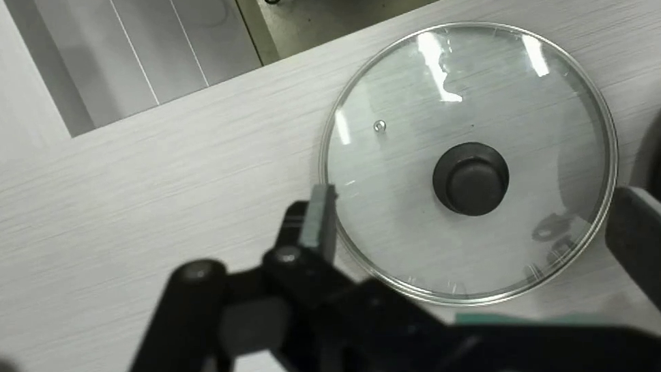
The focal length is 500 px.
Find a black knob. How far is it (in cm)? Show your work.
Location: (471, 171)
Endpoints: (434, 169), (507, 187)
Size in the image = √((507 - 434)² + (187 - 169)²) = 75 px
True size ≈ 6.1 cm
Depth = focal length · true size / size in the image = 500 · 6.1 / 75 = 40.7 cm
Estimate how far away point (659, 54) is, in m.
0.411
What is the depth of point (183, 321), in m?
0.093
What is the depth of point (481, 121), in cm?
42.6
